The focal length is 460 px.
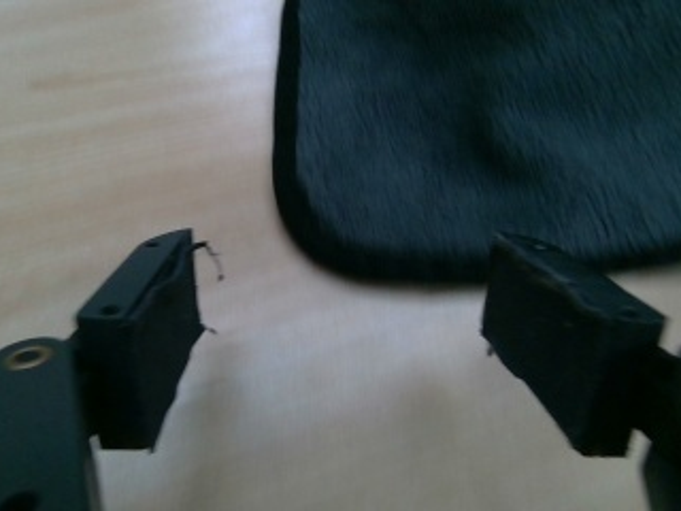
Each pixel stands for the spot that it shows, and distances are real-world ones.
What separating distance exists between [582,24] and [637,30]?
24 mm

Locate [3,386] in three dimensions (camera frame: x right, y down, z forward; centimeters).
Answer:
(-4.6, 1.8, 5.8)

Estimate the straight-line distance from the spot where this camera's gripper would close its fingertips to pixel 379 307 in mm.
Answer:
23

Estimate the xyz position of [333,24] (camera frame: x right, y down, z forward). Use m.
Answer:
(-0.003, -0.096, 0.192)

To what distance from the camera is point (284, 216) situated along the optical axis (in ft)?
0.472

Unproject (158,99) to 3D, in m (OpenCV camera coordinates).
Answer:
(-0.067, -0.057, 0.163)

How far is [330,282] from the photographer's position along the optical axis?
0.134 metres

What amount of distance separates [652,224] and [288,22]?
0.153 m

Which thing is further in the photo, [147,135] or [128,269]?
[147,135]

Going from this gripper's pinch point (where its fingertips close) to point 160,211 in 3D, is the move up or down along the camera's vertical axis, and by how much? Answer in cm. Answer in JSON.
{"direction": "up", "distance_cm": 2.1}

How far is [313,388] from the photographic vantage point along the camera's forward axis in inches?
4.67

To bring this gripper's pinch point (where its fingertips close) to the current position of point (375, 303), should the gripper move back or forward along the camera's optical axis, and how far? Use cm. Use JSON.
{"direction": "forward", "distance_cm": 1.9}

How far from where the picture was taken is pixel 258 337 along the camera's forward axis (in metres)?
0.123

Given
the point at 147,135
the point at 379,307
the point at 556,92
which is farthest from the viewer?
the point at 556,92

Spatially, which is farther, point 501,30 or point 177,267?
point 501,30

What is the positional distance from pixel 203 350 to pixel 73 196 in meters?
0.068

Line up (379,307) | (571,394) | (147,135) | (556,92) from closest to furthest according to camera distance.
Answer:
(571,394) → (379,307) → (147,135) → (556,92)

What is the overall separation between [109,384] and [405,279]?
0.089 meters

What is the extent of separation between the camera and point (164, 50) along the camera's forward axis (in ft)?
0.579

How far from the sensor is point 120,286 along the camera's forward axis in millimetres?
74

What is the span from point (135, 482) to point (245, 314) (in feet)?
0.159

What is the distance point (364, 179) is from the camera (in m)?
0.154

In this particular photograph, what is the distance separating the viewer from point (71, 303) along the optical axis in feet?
0.400

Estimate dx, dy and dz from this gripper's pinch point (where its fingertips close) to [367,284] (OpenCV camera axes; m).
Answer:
(0.009, 0.001, 0.021)

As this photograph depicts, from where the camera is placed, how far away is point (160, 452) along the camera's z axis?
107mm

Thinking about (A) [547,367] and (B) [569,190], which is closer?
(A) [547,367]

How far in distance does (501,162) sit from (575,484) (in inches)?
3.91
